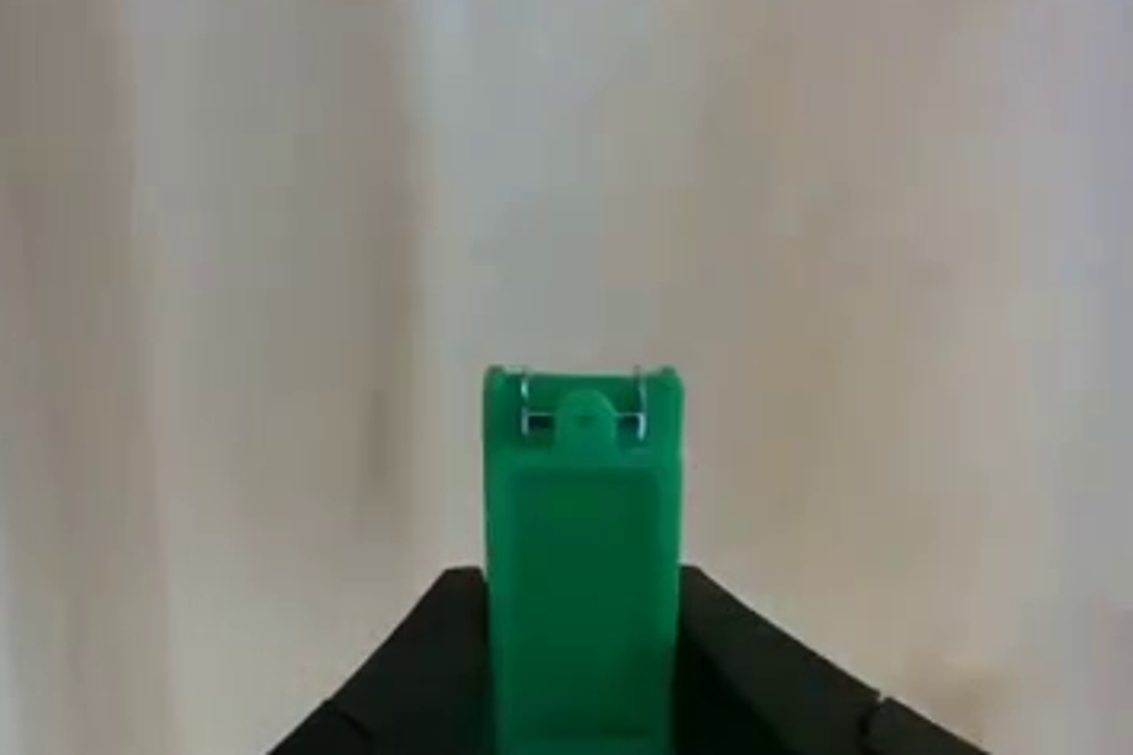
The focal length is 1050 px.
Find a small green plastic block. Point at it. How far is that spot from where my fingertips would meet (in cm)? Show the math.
Where the fingertips would meet: pixel (591, 626), depth ≈ 10.9 cm
Small green plastic block: pixel (580, 590), depth ≈ 9.1 cm
Forward = object depth - fingertip depth = 9.1 - 10.9 = -1.8 cm
Right of the fingertips ≈ -0.3 cm
Down from the fingertips ≈ -0.6 cm
Straight-line distance = sqrt(forward^2 + right^2 + down^2) = sqrt((-1.8)^2 + (-0.3)^2 + (-0.6)^2) = 1.9 cm
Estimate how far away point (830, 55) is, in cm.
15.2
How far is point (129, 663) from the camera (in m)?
0.172
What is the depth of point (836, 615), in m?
0.165
